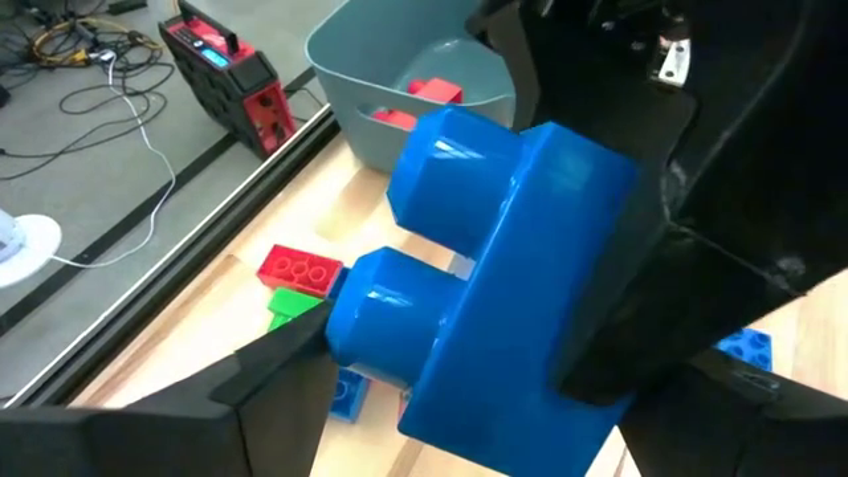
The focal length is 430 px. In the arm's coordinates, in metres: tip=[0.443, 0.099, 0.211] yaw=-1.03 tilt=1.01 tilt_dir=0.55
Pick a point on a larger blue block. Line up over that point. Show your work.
Larger blue block: at (510, 196)
Where the gripper would land: (467, 317)
Offset right in the picture ≈ 0.005 m
Offset up in the picture ≈ -0.001 m
Picture right, in the arm's axes = (cos(yaw), sin(yaw)) = (cos(-1.03), sin(-1.03)) = (0.515, -0.857)
Picture up, in the arm's axes = (-sin(yaw), cos(yaw)) = (0.857, 0.515)
Move = offset right × picture right + offset up × picture up = 0.005 × (0.515, -0.857) + (-0.001) × (0.857, 0.515) = (0.002, -0.005) m
New position = tip + move = (0.443, 0.099) + (0.002, -0.005) = (0.445, 0.094) m
Length of the move = √(0.002² + (-0.005)²) = 0.005 m
Already lined up (within 0.02 m)? 0.005 < 0.02, so yes
